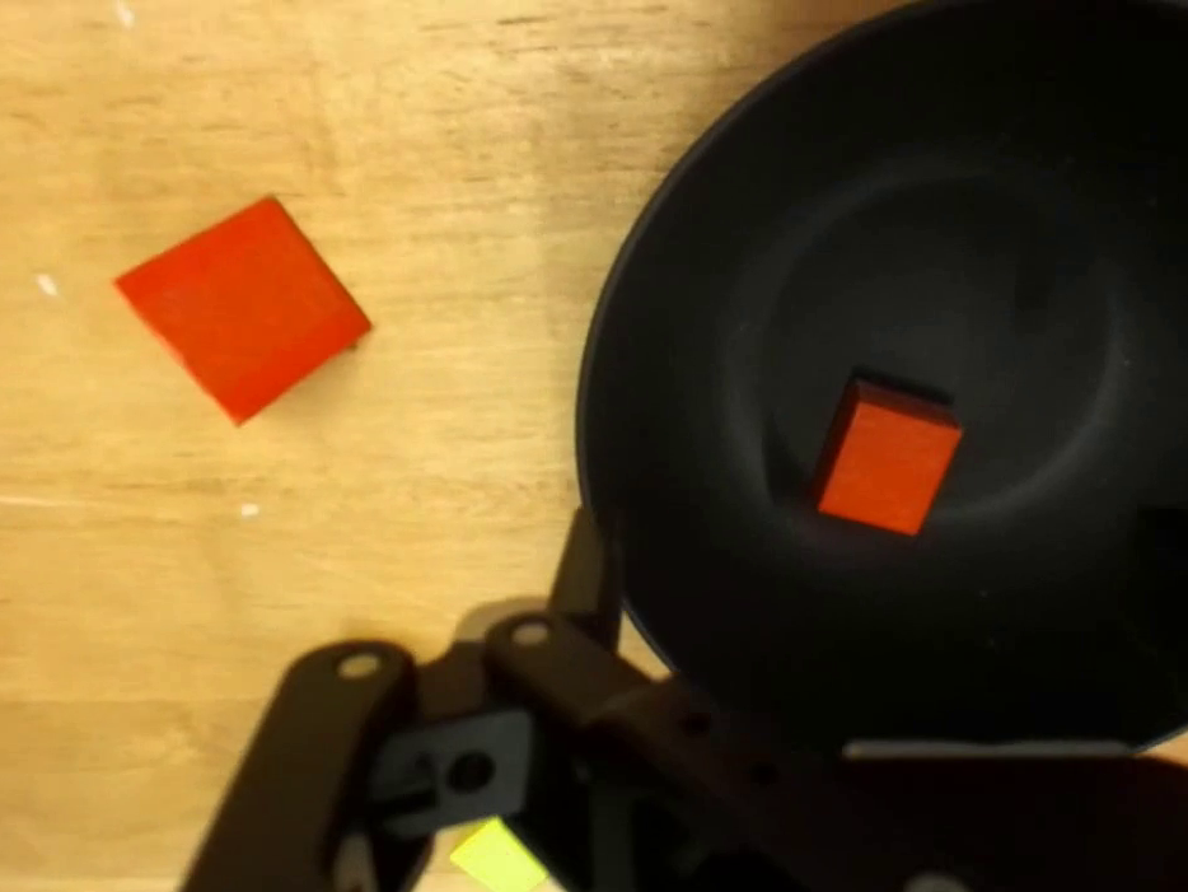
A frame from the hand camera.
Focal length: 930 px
Q: How much is the width of the red block (cm)? Roughly is fine. Spell it out.
A: three centimetres
Q: From where this photo was taken, how far away is the red block (cm)? Roughly is fine. Spell it out.
A: twenty-four centimetres
